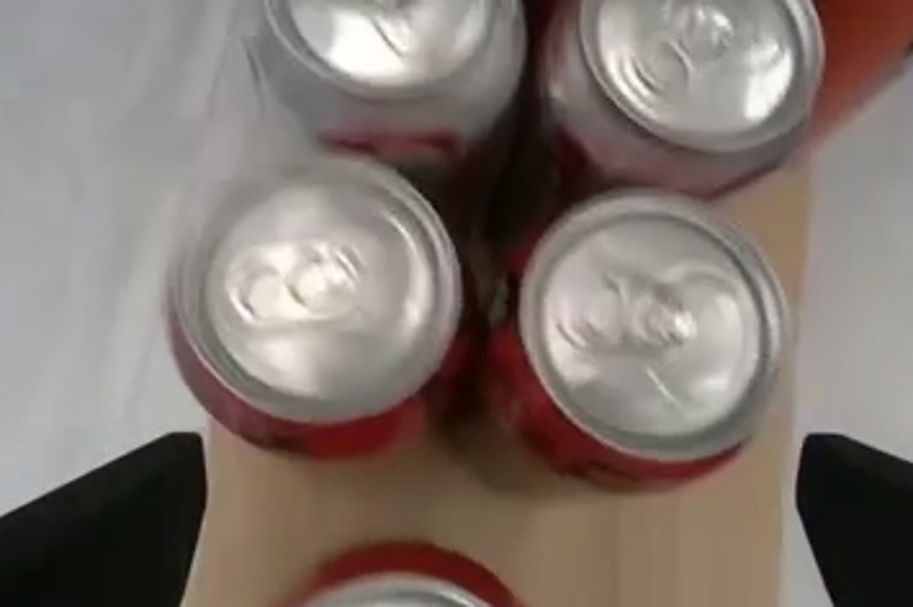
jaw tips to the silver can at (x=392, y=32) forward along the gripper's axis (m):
0.089
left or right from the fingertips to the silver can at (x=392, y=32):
left
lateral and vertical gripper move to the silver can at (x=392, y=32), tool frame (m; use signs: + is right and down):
-0.016, -0.053
